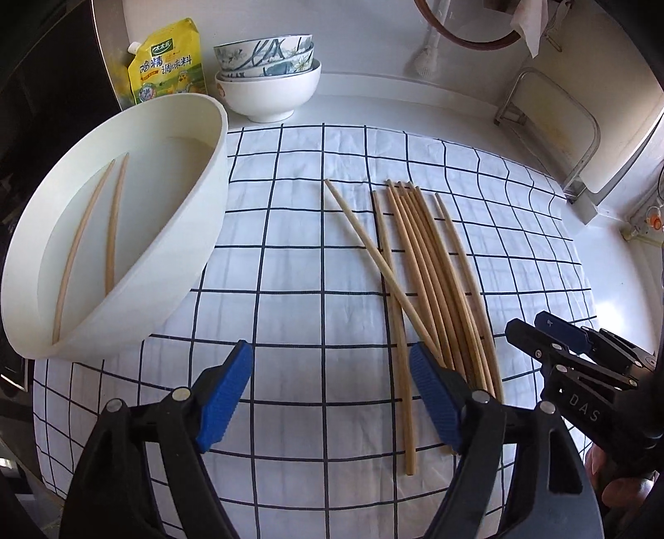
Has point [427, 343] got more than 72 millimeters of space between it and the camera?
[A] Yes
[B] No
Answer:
A
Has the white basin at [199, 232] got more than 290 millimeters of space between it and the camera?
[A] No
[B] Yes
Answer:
A
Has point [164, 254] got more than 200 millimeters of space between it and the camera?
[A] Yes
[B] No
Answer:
B
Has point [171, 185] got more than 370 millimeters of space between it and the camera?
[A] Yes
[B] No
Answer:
B
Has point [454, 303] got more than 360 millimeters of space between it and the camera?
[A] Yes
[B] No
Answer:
B
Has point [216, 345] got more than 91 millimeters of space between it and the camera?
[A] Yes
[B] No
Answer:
A
